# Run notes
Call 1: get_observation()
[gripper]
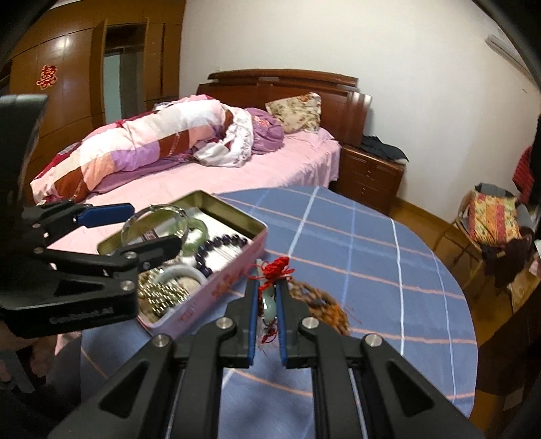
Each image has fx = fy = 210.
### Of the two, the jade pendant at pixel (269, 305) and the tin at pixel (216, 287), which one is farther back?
the tin

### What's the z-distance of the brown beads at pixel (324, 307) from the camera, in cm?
21.3 centimetres

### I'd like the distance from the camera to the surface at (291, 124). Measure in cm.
143.3 centimetres

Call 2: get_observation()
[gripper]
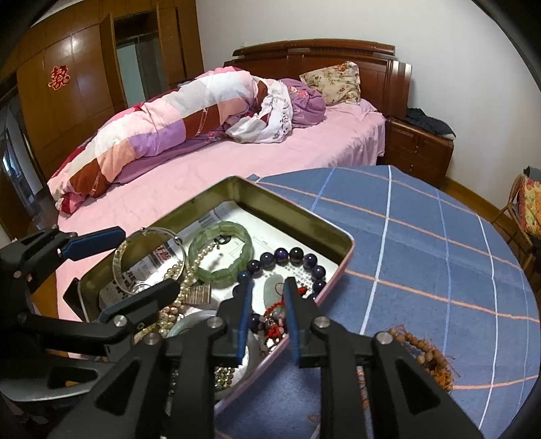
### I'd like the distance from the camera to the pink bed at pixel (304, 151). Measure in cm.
71.3 centimetres

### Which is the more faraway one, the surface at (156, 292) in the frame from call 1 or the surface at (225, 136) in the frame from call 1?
the surface at (225, 136) in the frame from call 1

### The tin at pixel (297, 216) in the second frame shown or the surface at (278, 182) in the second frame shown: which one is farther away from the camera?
the surface at (278, 182) in the second frame shown

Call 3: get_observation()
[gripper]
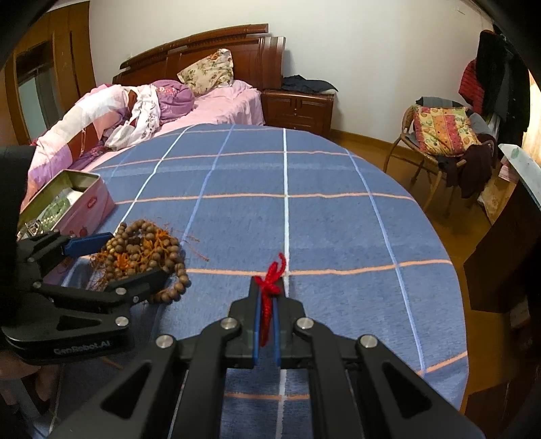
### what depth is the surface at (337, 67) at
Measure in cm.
124.2 centimetres

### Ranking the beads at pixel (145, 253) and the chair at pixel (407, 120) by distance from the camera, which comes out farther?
the chair

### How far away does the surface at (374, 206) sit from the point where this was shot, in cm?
19.0 centimetres

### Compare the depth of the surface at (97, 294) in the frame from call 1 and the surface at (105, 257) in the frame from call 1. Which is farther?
the surface at (105, 257) in the frame from call 1

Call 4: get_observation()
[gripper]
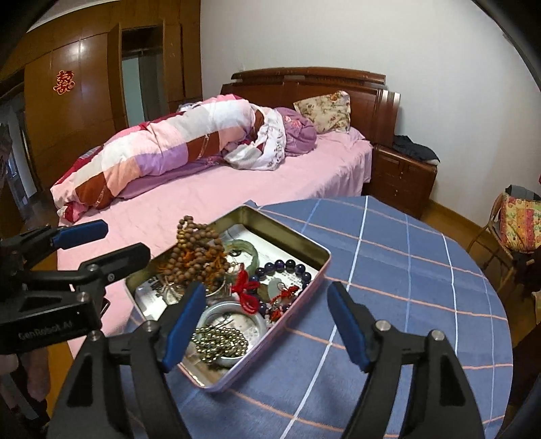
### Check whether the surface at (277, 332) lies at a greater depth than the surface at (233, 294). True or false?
false

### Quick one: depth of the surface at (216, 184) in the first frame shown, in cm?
77.9 centimetres

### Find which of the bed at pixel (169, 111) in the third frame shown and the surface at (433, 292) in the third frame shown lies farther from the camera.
the bed at pixel (169, 111) in the third frame shown

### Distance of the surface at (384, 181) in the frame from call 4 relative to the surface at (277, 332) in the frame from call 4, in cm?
156.5 centimetres

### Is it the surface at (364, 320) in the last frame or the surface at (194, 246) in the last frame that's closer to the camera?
the surface at (364, 320) in the last frame

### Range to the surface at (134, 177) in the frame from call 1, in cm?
78.2 centimetres

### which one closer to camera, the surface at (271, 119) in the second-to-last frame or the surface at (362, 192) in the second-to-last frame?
the surface at (362, 192) in the second-to-last frame

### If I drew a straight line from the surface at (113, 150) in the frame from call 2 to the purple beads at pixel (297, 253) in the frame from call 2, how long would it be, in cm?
78.5 centimetres

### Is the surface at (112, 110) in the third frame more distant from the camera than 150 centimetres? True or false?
false

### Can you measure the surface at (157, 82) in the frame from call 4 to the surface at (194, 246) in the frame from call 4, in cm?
307.2 centimetres

